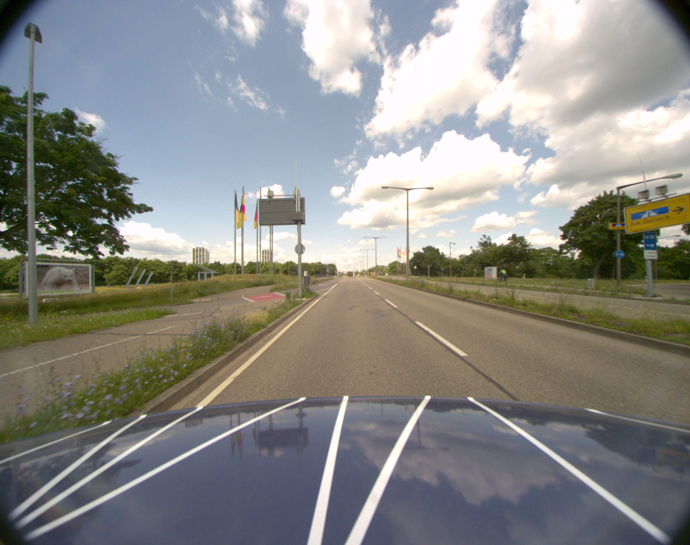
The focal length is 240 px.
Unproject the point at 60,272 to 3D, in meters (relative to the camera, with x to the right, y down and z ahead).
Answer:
(-45.60, -0.38, 38.70)

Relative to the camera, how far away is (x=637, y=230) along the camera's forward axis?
1243 cm

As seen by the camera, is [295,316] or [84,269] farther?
[84,269]

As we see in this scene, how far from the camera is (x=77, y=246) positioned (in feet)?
47.6

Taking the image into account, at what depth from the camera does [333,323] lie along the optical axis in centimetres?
796

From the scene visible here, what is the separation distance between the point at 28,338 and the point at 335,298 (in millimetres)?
11892

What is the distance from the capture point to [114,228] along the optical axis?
15788 mm

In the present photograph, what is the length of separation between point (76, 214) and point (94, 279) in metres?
42.9

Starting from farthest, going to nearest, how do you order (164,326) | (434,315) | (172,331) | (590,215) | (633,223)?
1. (590,215)
2. (633,223)
3. (434,315)
4. (164,326)
5. (172,331)

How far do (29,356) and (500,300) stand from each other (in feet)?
44.4

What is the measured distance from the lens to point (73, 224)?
12.4m

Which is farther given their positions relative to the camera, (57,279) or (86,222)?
(57,279)

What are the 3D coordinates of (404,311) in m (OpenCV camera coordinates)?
(2.36, 1.47, 9.80)

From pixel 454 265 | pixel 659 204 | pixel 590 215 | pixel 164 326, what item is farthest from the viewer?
pixel 454 265

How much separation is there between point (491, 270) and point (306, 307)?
33.7 meters

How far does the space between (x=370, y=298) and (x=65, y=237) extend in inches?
680

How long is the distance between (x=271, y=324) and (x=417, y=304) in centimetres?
710

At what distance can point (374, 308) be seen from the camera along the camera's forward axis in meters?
10.8

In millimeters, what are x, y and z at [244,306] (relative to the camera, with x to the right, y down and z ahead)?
(-5269, 1639, 12525)

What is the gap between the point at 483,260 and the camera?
61.2 metres

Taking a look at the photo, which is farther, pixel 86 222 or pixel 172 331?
pixel 86 222

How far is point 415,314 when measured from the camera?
9.08 metres

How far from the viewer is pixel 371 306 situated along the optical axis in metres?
11.4
